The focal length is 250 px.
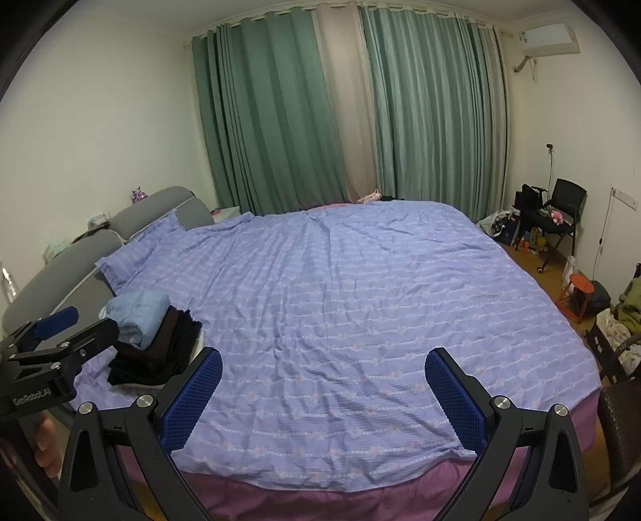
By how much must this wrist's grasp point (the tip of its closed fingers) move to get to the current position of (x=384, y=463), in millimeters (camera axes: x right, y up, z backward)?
(121, -345, -254)

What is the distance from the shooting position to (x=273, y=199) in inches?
100.99

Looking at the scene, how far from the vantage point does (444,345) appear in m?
0.603

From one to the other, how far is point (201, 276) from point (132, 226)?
2.190ft

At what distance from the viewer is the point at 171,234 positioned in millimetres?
1258

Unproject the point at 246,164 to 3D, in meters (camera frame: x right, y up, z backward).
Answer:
(-0.797, 1.137, -2.283)

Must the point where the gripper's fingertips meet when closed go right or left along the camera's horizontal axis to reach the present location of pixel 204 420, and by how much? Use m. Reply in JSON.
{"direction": "left", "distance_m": 0.297}

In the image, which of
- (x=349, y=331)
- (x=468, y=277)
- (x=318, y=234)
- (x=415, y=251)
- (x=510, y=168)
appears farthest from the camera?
(x=510, y=168)

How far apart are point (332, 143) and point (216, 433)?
2405 millimetres

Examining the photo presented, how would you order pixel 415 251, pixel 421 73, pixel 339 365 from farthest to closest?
pixel 421 73 → pixel 415 251 → pixel 339 365

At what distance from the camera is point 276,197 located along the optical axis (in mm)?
2549

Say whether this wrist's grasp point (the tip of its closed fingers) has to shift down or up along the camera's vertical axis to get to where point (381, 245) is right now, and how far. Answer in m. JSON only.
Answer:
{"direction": "up", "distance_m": 0.173}

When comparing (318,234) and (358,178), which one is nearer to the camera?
(318,234)

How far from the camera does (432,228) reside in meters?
1.284

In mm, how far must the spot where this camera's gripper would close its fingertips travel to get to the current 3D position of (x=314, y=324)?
636

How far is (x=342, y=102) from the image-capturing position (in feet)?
6.338

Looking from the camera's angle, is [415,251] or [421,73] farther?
[421,73]

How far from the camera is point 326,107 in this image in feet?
6.468

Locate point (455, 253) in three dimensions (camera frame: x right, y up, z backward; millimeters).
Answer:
(599, 100, -1015)

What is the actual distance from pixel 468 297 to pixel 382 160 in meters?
1.922

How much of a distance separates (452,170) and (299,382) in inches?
101.00

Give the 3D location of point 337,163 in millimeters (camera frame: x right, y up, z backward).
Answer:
(131, 1109, -2286)

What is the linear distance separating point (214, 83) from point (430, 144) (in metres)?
2.305

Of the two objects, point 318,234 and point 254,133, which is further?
point 254,133

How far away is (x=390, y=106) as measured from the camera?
1942mm

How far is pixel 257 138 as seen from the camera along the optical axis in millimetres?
2192

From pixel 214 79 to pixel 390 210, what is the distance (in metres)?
2.233
